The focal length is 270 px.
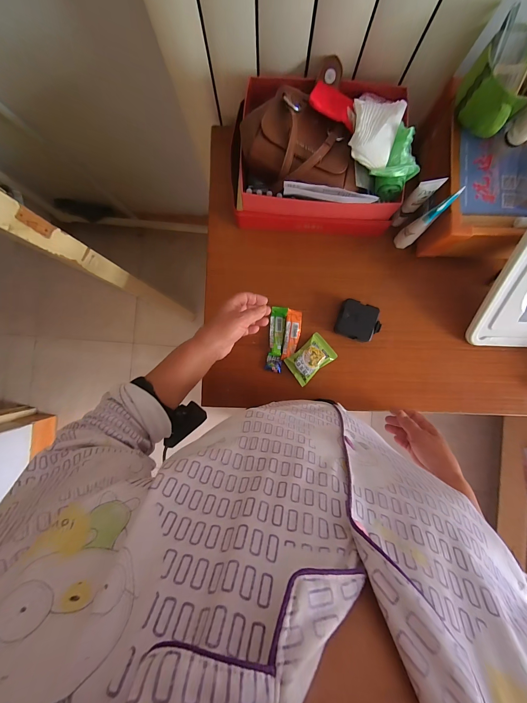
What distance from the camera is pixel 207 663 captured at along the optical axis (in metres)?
0.107

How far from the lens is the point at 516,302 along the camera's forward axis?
0.491 m

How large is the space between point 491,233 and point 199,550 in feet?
1.993

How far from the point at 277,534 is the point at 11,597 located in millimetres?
141

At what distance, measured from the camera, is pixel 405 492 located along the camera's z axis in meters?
0.228

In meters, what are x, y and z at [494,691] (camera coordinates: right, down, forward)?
(0.112, 0.165, 0.131)

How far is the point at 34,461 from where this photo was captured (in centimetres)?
27.5

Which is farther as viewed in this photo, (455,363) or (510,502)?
(510,502)

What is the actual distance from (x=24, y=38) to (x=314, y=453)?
1.310 metres

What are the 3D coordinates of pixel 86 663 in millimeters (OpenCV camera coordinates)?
(-79, 139, 120)

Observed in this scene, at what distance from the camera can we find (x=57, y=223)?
123.7cm

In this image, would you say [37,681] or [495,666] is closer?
[37,681]

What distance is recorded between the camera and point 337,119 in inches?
16.60

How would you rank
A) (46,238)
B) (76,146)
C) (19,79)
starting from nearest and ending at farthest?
(46,238), (19,79), (76,146)

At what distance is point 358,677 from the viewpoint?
12.4 cm

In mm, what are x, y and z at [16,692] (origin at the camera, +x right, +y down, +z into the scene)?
(-103, 141, 112)

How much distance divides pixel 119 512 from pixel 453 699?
0.192m

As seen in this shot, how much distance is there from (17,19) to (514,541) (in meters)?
2.353

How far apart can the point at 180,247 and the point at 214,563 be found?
183.8 cm

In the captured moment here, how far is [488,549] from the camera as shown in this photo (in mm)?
214

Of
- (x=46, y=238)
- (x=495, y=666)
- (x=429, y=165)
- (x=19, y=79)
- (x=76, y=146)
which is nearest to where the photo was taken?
(x=495, y=666)

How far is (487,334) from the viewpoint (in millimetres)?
533
